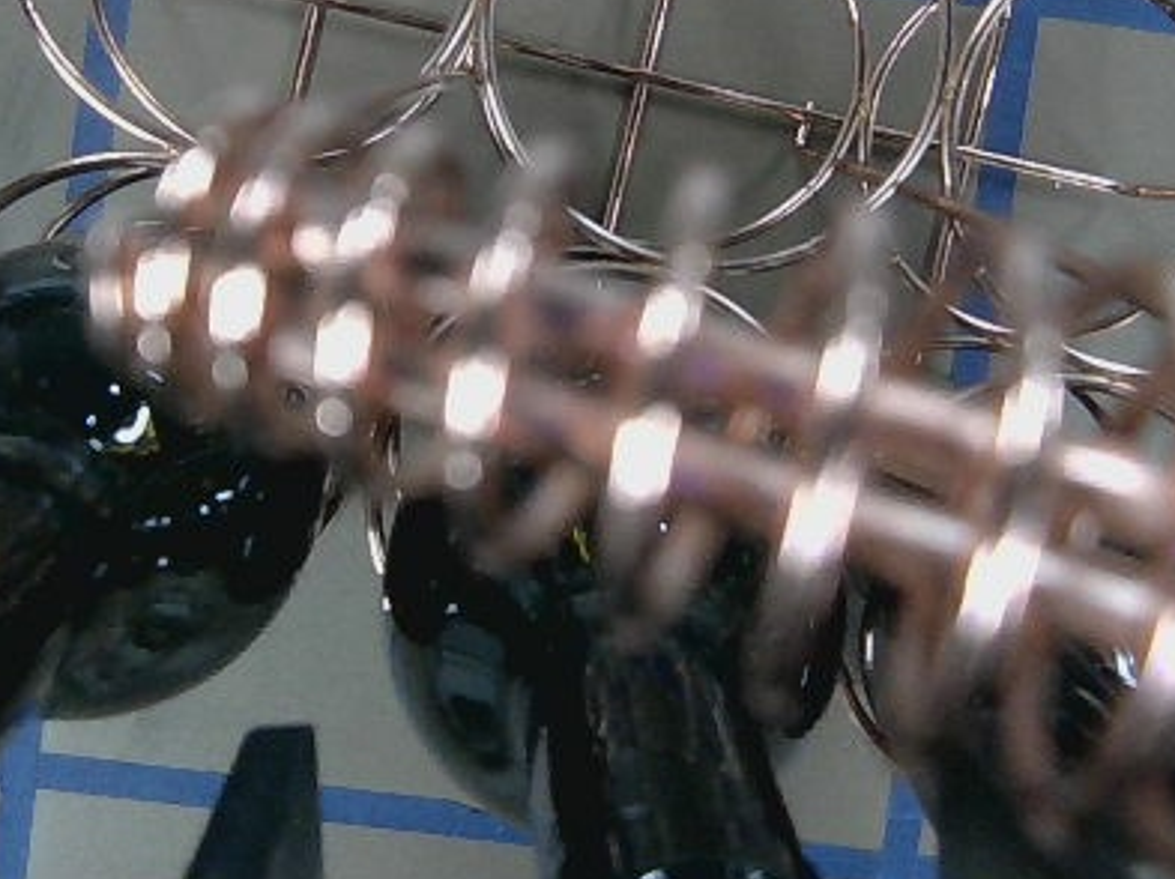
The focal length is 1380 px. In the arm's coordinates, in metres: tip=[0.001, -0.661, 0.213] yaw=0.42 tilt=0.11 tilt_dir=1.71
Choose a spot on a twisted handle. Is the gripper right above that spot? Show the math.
Twisted handle: pixel (754, 420)
Where the gripper would land: (625, 779)
Offset right in the image ≈ 0.008 m
Offset up in the image ≈ 0.046 m
Image right, in the arm's axes = (cos(yaw), sin(yaw)) = (cos(0.42), sin(0.42)) = (0.913, 0.408)
Image up, in the arm's axes = (-sin(yaw), cos(yaw)) = (-0.408, 0.913)
Move = offset right * image right + offset up * image up = 0.008 * (0.913, 0.408) + 0.046 * (-0.408, 0.913) = (-0.011, 0.045) m
New position = tip + move = (0.001, -0.661) + (-0.011, 0.045) = (-0.010, -0.616) m
Distance to move = sqrt((-0.011)^2 + 0.045^2) = 0.046 m
Lined up (within 0.02 m)? 0.046 >= 0.02, so no
